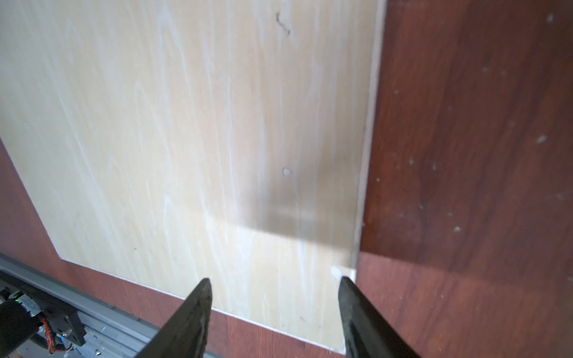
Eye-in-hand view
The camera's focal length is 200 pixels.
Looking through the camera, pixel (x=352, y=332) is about 8.3 cm away.
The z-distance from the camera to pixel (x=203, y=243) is 14.0 cm.
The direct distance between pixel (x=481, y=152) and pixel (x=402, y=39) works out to 5.1 cm.
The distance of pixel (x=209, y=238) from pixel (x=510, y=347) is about 17.3 cm.
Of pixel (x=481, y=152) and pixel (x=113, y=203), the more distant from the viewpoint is pixel (x=113, y=203).
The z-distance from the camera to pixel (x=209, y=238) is 13.7 cm.
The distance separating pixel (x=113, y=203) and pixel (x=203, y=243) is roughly 8.0 cm.
